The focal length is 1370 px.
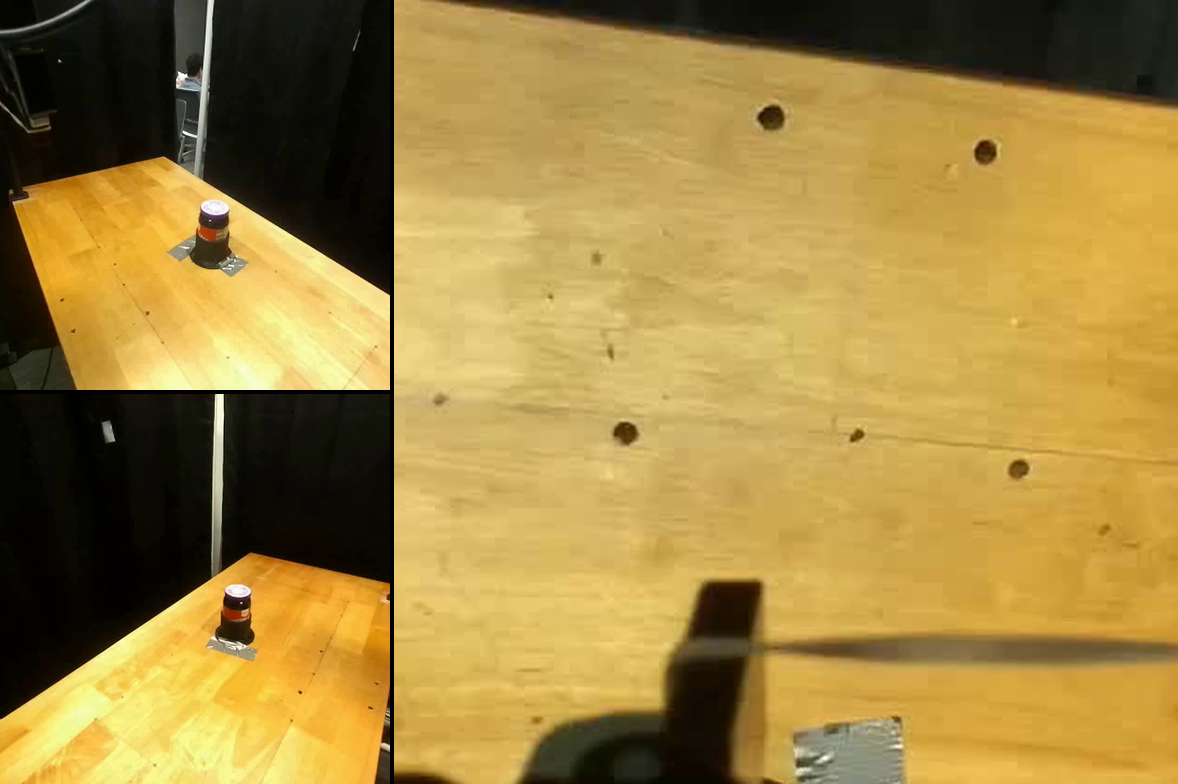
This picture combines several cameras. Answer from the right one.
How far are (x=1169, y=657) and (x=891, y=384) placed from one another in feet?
0.604

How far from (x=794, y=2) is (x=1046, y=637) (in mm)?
856

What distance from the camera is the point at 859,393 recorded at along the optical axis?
53.1 centimetres

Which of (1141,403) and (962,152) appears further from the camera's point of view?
(1141,403)

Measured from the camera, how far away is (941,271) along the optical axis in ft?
1.691

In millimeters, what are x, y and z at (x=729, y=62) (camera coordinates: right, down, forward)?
(-19, -114, 481)

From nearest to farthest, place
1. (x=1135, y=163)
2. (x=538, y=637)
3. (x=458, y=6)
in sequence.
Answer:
(x=458, y=6)
(x=1135, y=163)
(x=538, y=637)

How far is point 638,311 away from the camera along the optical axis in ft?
1.676

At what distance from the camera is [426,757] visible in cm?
57.6

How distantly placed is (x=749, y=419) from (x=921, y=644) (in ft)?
0.424

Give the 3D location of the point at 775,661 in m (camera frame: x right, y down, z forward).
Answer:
(-0.004, 0.114, 0.573)

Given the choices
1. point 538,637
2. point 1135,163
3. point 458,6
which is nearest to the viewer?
point 458,6

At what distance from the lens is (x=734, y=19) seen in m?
1.291

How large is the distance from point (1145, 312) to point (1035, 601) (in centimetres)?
13.4

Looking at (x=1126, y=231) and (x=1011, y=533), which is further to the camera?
(x=1011, y=533)

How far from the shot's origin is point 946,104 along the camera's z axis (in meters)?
0.493

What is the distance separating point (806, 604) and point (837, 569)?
0.066 feet

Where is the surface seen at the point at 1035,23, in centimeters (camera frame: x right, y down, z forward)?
(24.0, -35.4, 131.4)

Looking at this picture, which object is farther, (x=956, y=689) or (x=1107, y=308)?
(x=956, y=689)

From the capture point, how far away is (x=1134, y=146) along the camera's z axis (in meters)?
0.504

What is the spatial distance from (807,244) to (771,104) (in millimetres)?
52

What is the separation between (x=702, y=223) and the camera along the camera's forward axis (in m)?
0.501

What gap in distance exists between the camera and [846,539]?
555 millimetres
